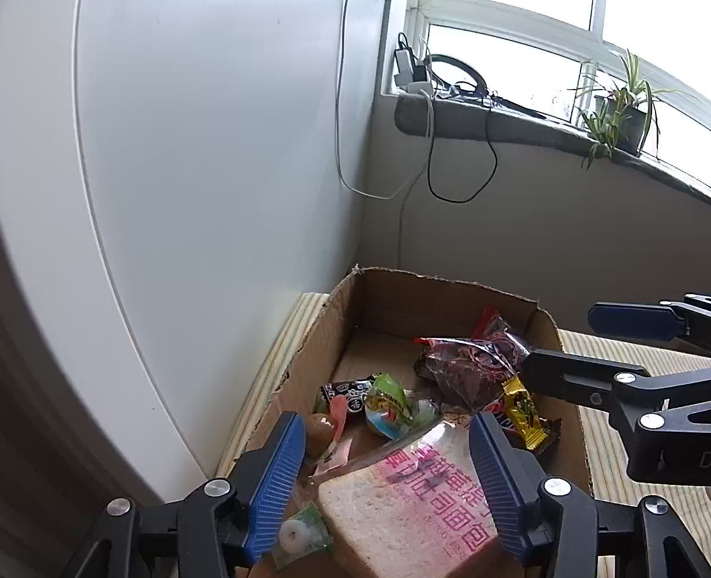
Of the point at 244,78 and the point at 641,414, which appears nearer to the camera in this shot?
the point at 641,414

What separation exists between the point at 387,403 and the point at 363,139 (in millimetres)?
488

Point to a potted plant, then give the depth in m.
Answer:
(618, 115), 0.489 m

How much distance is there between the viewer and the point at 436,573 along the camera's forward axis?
118 millimetres

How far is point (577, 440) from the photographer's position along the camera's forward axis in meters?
0.16

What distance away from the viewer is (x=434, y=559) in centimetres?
12.4

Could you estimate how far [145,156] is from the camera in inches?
4.80

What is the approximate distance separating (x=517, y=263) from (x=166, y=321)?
2.306 ft

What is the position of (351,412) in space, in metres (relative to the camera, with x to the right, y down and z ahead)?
(-0.003, 0.079, 0.219)

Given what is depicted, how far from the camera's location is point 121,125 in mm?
102

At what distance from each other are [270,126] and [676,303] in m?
0.28

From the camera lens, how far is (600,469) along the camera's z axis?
0.20m

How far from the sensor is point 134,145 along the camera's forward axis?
113 millimetres

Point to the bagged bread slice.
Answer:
(417, 520)

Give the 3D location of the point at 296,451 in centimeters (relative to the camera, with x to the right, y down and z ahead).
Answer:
(-2.0, 5.1, 10.3)

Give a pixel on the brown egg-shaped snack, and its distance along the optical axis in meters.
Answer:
(320,431), 0.198 meters

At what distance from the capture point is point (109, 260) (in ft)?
0.37

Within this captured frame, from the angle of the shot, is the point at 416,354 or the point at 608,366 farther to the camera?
the point at 416,354

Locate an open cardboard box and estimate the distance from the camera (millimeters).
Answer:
(308, 359), 224 millimeters

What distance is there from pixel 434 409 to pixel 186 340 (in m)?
0.16

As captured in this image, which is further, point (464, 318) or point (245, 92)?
point (464, 318)

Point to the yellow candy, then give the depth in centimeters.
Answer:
(523, 414), 18.3 centimeters
